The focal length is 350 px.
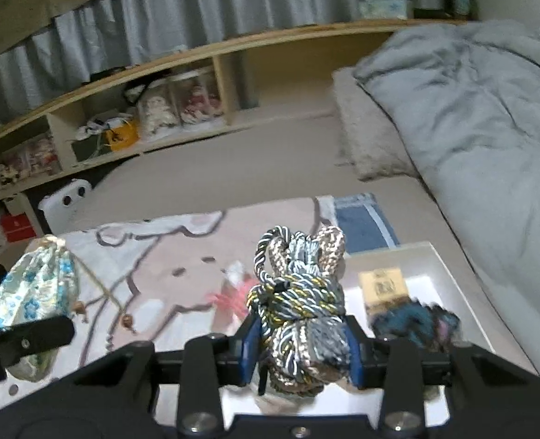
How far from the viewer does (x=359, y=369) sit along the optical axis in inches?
3.49

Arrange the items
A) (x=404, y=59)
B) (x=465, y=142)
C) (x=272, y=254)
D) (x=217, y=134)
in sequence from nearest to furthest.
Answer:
1. (x=272, y=254)
2. (x=465, y=142)
3. (x=404, y=59)
4. (x=217, y=134)

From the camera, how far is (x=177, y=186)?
82.4 centimetres

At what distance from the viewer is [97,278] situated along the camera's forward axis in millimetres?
548

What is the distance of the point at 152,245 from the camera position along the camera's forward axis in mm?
598

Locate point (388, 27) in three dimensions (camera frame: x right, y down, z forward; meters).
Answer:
(0.348, -0.598, 0.896)

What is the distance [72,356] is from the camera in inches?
15.55

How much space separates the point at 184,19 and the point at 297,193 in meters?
0.972

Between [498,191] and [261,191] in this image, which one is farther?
[261,191]

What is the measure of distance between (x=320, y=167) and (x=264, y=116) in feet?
1.419

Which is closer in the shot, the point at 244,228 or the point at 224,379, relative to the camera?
the point at 224,379

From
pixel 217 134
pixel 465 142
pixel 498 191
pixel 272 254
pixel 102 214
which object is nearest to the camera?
pixel 272 254

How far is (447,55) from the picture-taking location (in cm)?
61.8

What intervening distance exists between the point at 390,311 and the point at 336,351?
9.11 inches

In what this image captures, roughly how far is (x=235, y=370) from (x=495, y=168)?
1.618 feet

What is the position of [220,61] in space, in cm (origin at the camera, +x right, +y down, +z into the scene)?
(-16.6, -50.2, 100.8)

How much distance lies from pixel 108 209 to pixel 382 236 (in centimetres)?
65.1

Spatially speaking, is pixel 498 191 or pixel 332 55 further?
pixel 332 55

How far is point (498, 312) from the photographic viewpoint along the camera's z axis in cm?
33.7

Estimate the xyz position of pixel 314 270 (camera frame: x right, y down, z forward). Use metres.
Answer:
(0.019, 0.022, 0.148)

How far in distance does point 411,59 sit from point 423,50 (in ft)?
0.117

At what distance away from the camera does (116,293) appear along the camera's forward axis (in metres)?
0.498

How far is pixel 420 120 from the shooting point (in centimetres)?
57.6
